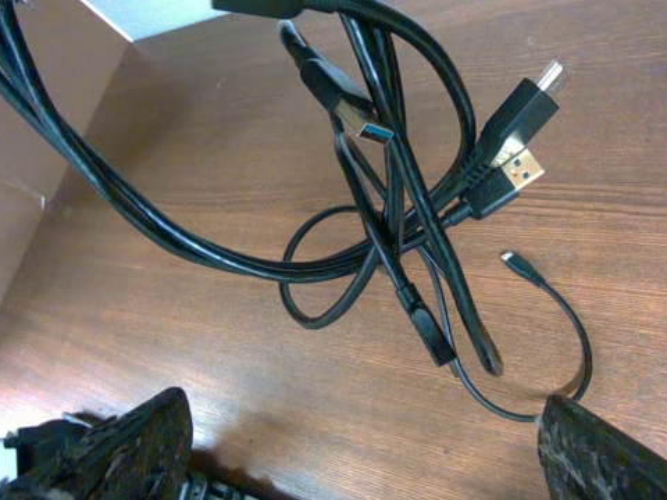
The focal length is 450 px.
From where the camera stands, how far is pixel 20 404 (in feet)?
2.434

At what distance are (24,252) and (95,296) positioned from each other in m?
0.294

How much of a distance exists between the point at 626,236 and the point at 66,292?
32.67 inches

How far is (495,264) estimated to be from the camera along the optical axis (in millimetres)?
430

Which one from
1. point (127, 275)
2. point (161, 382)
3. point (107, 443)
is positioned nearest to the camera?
point (107, 443)

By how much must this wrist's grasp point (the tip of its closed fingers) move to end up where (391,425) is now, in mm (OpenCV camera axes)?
(48, 132, 330)

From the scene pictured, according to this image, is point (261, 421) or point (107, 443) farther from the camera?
point (261, 421)

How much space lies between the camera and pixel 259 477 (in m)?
0.478

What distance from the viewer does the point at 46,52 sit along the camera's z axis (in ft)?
3.088

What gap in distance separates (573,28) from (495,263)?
29.0 centimetres

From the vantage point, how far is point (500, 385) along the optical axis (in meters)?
0.387

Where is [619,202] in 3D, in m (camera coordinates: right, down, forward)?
(0.261, -0.044, 0.391)

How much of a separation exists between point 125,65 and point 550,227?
988mm

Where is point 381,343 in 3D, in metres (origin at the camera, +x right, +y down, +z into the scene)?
(0.050, 0.096, 0.462)

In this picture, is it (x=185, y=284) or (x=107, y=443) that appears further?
(x=185, y=284)

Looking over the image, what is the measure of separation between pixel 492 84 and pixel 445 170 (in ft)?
0.395

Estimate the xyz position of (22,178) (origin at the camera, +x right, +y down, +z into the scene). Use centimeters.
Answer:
(-60.1, -13.9, 91.9)

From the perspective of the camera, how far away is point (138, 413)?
81 millimetres

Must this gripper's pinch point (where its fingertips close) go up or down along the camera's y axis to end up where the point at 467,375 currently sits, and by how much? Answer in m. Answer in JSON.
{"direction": "down", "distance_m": 0.081}

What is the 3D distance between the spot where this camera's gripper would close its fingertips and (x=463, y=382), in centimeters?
34.1

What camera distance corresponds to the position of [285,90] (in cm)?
70.5

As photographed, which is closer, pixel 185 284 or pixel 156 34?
pixel 185 284

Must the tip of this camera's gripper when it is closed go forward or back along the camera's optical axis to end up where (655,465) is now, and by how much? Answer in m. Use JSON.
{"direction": "back", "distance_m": 0.034}

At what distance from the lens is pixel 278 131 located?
67.6cm

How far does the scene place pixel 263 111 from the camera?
0.714 m

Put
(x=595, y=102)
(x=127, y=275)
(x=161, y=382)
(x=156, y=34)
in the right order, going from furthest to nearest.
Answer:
1. (x=156, y=34)
2. (x=127, y=275)
3. (x=161, y=382)
4. (x=595, y=102)

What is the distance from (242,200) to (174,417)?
0.585 m
